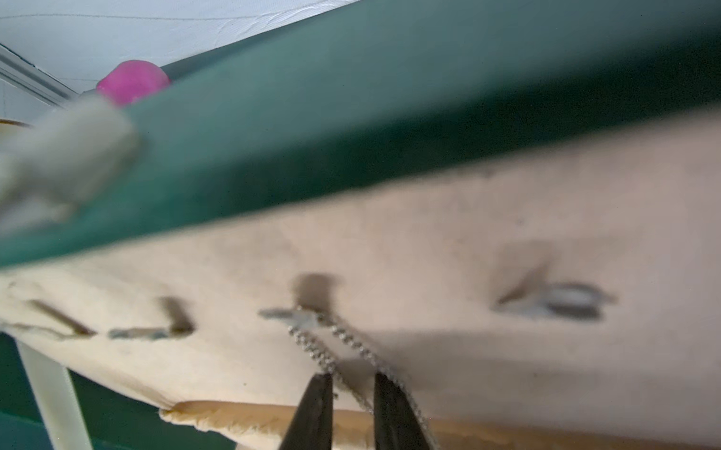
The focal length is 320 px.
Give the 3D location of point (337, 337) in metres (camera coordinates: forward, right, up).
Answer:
(0.091, -0.007, -0.029)

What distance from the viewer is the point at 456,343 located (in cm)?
8.5

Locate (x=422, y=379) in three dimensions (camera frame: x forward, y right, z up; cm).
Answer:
(9.9, 1.9, -4.3)

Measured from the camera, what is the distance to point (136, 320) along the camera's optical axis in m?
0.102

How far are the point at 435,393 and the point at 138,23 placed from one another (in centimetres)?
52.9

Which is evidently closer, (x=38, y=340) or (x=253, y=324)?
(x=253, y=324)

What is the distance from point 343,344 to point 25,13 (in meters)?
0.613

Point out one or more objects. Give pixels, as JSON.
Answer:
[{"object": "chain", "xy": [306, 346]}]

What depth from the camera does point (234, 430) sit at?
13.8 cm

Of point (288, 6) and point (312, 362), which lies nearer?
point (312, 362)

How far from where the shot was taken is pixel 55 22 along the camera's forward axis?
16.00 inches

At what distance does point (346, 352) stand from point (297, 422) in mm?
24

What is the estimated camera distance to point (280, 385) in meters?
0.120

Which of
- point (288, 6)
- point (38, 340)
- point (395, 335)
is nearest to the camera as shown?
point (395, 335)

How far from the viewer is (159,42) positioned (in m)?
0.426

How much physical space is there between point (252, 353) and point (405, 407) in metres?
0.053

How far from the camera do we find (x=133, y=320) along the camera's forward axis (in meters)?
0.102

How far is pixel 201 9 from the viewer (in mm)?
378
